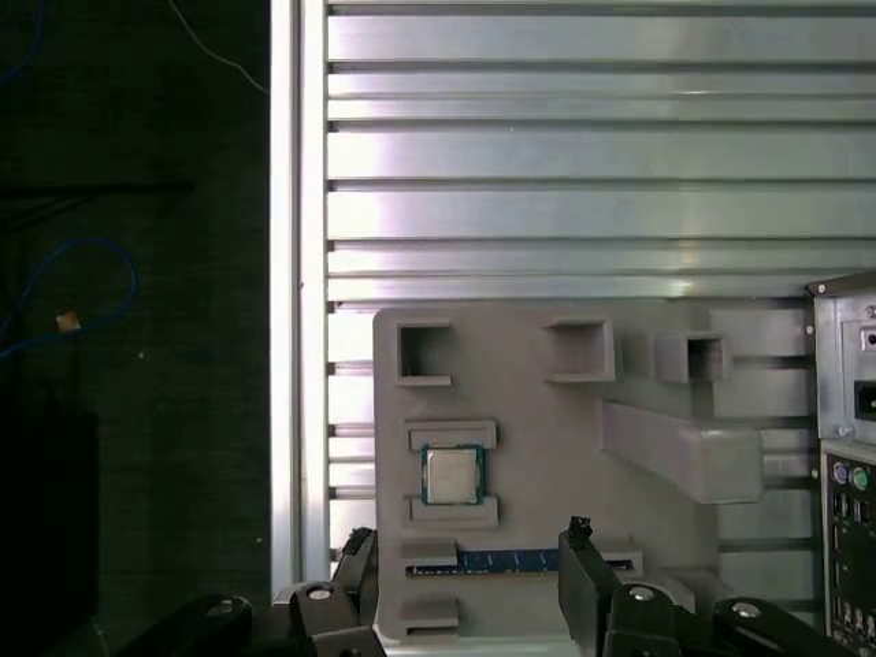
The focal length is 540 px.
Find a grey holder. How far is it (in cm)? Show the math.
Location: (713, 464)
Endpoints: (674, 483), (686, 420)
Span in pixels = sqrt((686 - 674)**2 + (483 - 420)**2) = 64 px
Actual span ~ 2.7 cm
Distance from the camera = focal length * actual span / span in pixels = 540 * 2.7 / 64 = 22.8 cm
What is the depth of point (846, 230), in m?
0.360
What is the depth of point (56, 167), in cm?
121.9
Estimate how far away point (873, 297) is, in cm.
32.2
